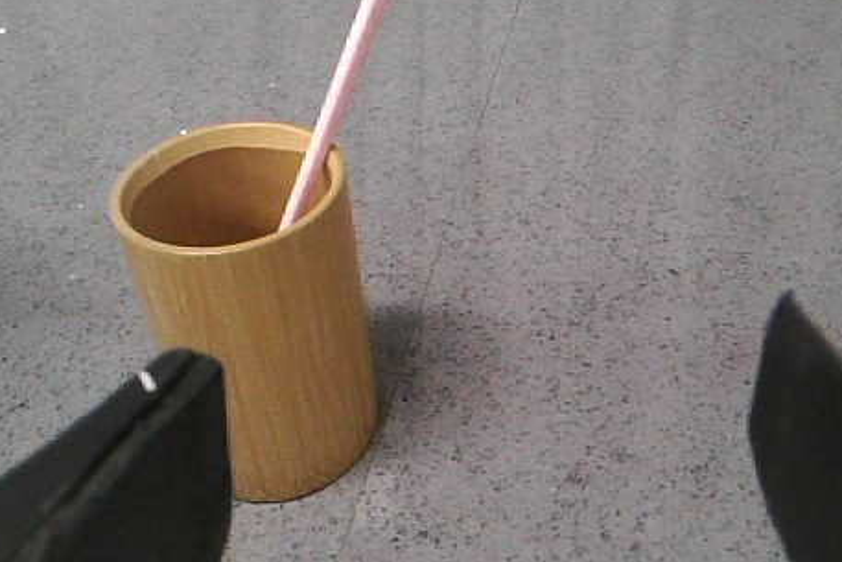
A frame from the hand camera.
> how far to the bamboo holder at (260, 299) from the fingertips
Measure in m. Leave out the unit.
0.204
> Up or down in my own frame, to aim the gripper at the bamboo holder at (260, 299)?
down
